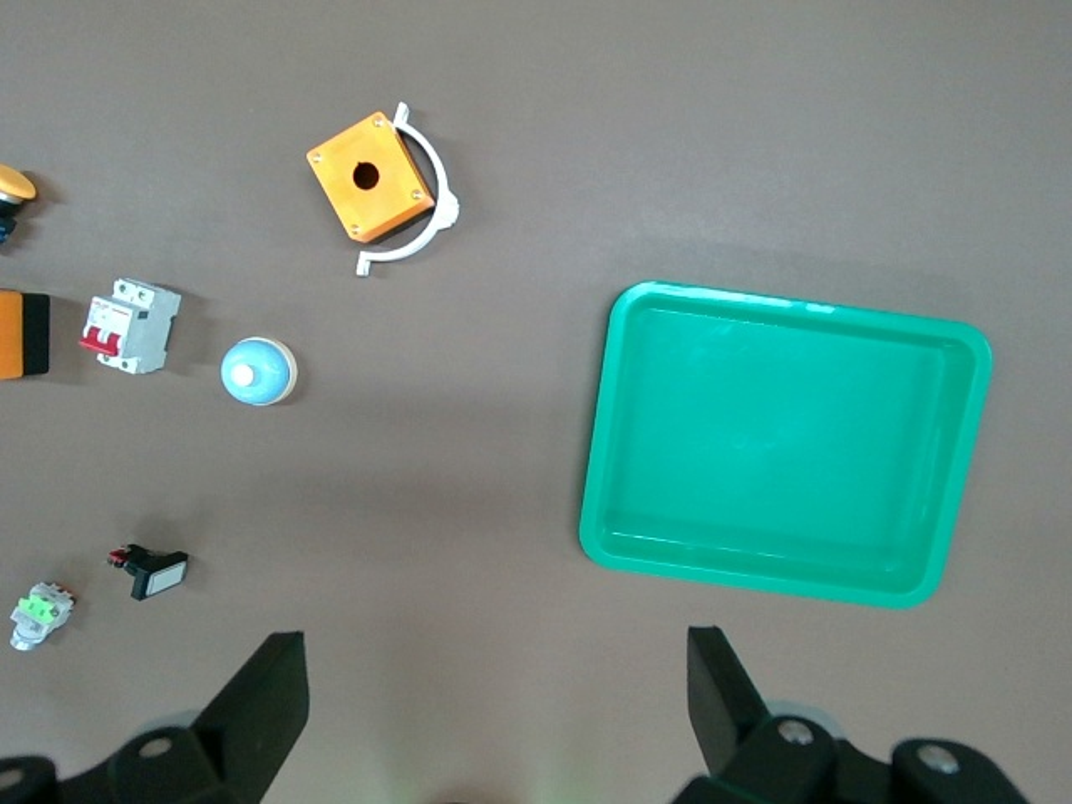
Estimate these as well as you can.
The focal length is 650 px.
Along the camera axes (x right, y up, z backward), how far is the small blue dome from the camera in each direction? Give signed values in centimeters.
(-24.8, 3.1, -57.0)
